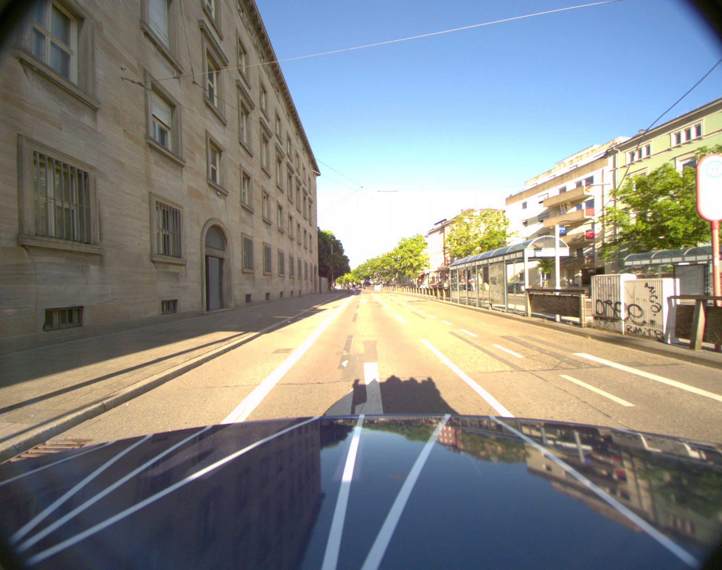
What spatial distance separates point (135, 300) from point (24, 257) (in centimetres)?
287

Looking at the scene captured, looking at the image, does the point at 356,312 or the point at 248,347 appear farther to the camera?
the point at 356,312

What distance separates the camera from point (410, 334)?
8.22 m

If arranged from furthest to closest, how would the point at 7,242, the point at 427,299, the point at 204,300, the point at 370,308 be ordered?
the point at 427,299
the point at 370,308
the point at 204,300
the point at 7,242

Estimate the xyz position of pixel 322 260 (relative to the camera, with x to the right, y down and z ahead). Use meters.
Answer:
(-8.66, -6.10, 55.58)

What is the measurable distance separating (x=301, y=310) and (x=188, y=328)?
25.0 ft

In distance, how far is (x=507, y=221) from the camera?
141ft

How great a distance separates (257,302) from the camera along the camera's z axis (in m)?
17.6

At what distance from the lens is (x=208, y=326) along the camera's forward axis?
386 inches

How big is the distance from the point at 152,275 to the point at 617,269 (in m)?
40.5

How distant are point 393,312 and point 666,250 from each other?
24079 millimetres

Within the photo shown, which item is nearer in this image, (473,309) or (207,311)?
(207,311)

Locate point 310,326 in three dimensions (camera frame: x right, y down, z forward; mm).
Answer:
(-2180, 1602, 10554)

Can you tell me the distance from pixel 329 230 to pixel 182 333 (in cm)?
5536

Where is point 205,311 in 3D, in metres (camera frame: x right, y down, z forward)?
(-7.47, 1.14, 12.10)

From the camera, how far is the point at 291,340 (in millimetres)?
7965

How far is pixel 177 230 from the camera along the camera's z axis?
1016 centimetres

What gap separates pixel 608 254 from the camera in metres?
28.8

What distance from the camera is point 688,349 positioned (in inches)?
191

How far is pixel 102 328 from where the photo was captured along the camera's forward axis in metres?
7.22

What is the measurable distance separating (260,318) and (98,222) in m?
6.59

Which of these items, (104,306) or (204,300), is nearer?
(104,306)

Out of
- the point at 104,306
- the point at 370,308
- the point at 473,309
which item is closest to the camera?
the point at 104,306
